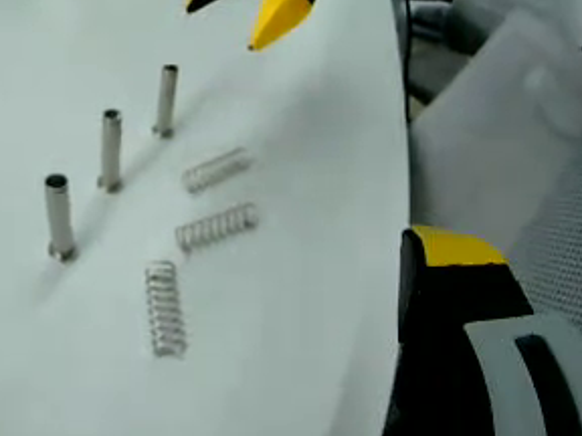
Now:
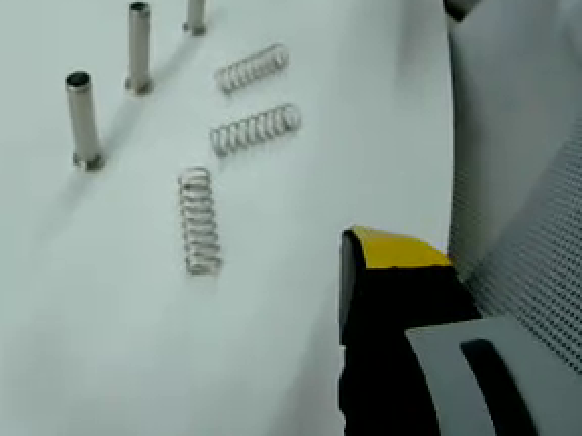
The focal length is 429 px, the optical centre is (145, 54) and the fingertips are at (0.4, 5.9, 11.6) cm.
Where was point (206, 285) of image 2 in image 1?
[171, 365]
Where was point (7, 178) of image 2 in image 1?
out of view
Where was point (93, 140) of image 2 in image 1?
[68, 234]
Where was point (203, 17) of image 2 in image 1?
[171, 121]
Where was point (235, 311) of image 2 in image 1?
[197, 389]
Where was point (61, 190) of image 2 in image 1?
[36, 277]
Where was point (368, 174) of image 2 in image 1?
[320, 267]
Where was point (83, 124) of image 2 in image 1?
[60, 220]
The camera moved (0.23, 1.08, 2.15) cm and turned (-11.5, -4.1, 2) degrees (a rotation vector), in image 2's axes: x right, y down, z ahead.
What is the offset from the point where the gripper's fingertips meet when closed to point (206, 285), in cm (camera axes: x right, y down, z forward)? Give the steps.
Match in image 1: (171, 365)
Lens distortion: too large to triangulate
Depth: about 16.5 cm
Right of the camera: about 2.6 cm
Down from the camera: about 10.1 cm
Offset = (right, down, depth) - fingertips = (2.6, 10.1, 16.5) - (0.4, 5.9, 11.6) = (2.2, 4.2, 4.9) cm
If I closed now, would that point be between the fingertips? no
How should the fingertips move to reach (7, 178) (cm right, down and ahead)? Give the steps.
Match in image 1: out of view, so can't triangulate
Depth: about 20.7 cm
Right of the camera: about -7.2 cm
Down from the camera: about 6.5 cm
Offset = (right, down, depth) - fingertips = (-7.2, 6.5, 20.7) - (0.4, 5.9, 11.6) = (-7.6, 0.6, 9.1) cm
If I closed now, would that point be between the fingertips? no
